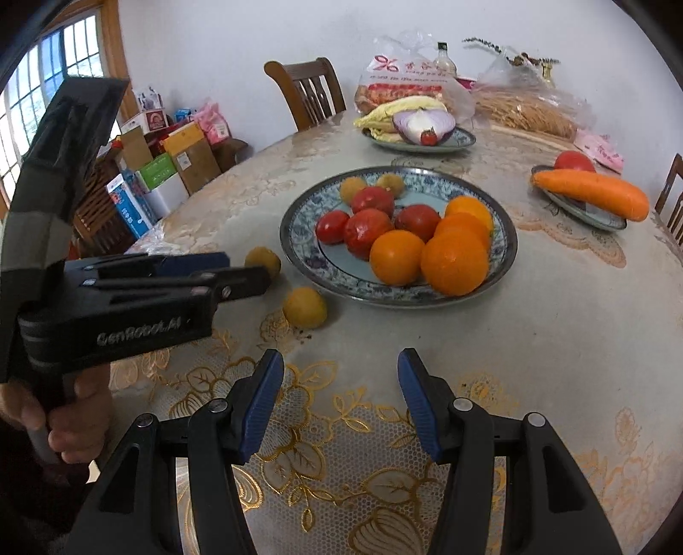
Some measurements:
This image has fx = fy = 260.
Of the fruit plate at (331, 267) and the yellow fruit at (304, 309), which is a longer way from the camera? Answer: The fruit plate, I'd say.
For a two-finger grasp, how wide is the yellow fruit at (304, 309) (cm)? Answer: Maybe 2.4 centimetres.
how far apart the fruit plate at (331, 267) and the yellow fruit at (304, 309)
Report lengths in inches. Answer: Around 1.7 inches.
